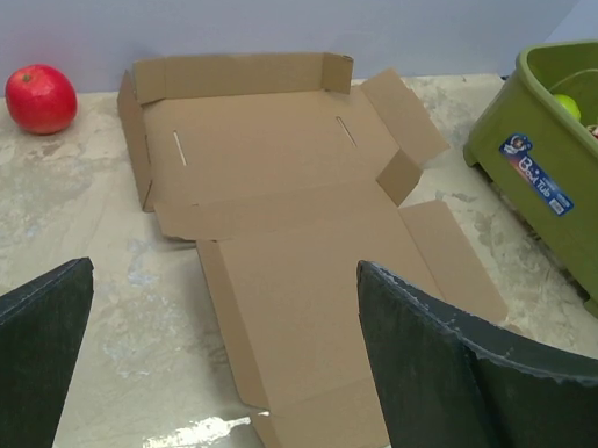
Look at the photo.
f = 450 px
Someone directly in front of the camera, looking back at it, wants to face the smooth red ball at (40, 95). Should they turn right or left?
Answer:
right
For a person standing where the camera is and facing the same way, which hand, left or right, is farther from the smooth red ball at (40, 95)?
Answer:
right
